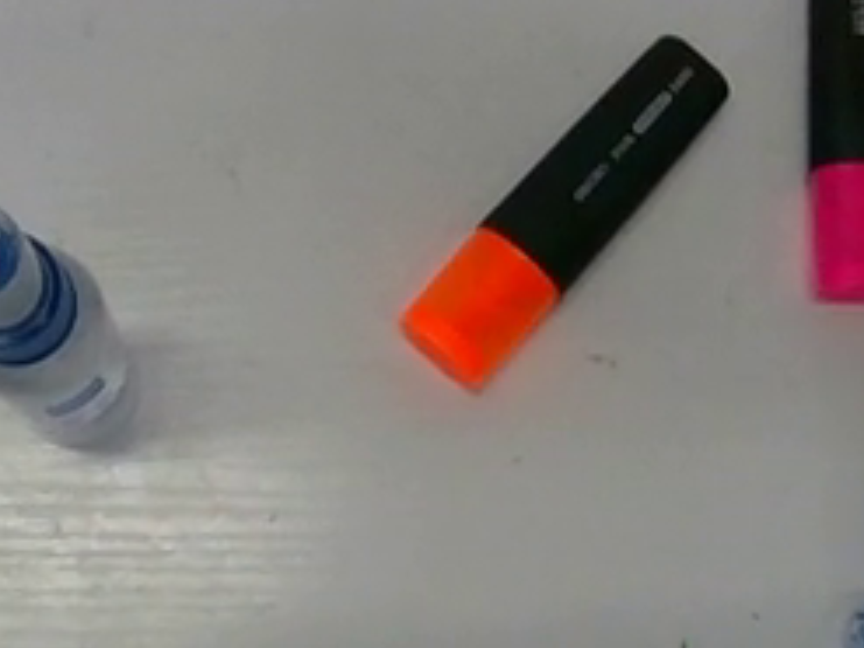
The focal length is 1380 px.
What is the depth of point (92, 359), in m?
0.276
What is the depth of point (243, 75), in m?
0.354
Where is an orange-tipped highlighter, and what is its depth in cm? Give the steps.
Position in the image: (505, 278)
Opposite edges: (435, 359), (699, 55)
Span in the image = sqrt((699 - 435)**2 + (359 - 55)**2) = 403 px
Physical span ~ 10.5 cm
Depth = focal length * physical span / span in the image = 1380 * 10.5 / 403 = 36.0 cm
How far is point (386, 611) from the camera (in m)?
0.347
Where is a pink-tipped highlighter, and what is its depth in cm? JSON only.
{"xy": [862, 190], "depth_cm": 34.5}
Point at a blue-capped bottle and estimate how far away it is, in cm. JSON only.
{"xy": [29, 331], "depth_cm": 24.3}
